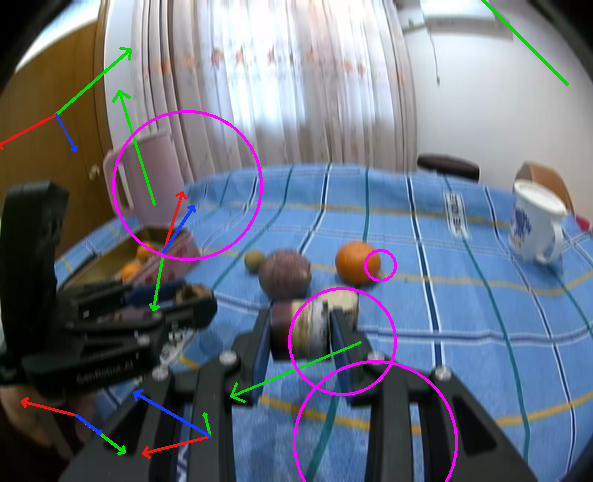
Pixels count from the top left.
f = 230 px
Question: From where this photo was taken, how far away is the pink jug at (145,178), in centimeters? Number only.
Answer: 39.6

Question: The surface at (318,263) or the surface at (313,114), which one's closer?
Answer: surface at (318,263)

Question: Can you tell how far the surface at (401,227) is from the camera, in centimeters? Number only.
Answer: 31.2

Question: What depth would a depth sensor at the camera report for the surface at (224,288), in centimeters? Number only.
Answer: 24.5

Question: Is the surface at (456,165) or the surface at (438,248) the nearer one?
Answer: surface at (438,248)

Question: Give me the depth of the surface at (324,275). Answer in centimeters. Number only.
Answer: 24.7

